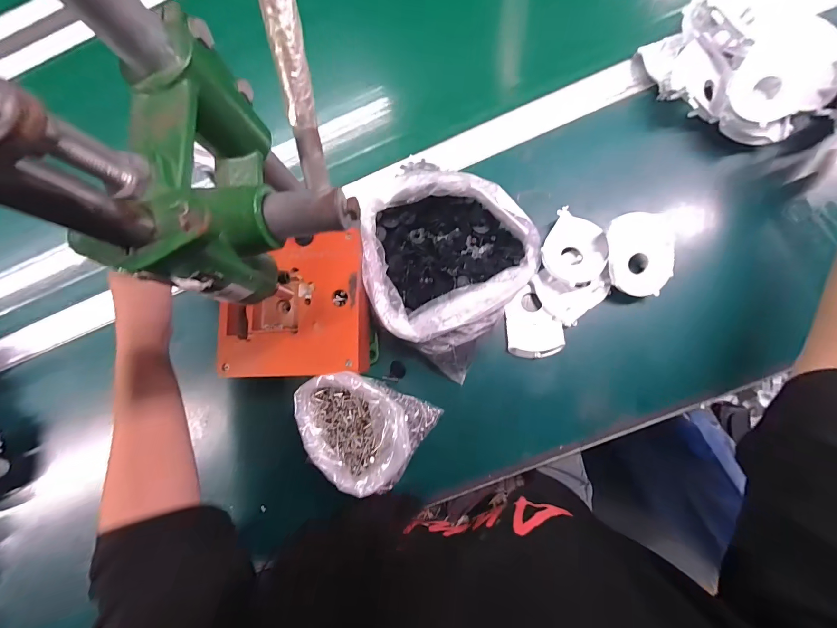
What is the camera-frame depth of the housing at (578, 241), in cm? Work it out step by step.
Edges: (547, 235), (604, 269)
Real size across the line of sight ~ 7.4 cm
Size in the image = sqrt((604 - 547)**2 + (269 - 235)**2) = 66 px
Focal length ~ 360 px
Depth = focal length * real size / size in the image = 360 * 7.4 / 66 = 40.4 cm
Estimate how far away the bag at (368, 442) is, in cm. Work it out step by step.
Edges: (293, 398), (413, 454)
Real size across the line of sight ~ 13.6 cm
Size in the image = sqrt((413 - 293)**2 + (454 - 398)**2) = 132 px
Depth = focal length * real size / size in the image = 360 * 13.6 / 132 = 37.1 cm
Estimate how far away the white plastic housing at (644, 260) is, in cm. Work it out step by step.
Edges: (640, 212), (640, 298)
Real size across the line of sight ~ 9.2 cm
Size in the image = 298 - 212 = 86 px
Depth = focal length * real size / size in the image = 360 * 9.2 / 86 = 38.5 cm
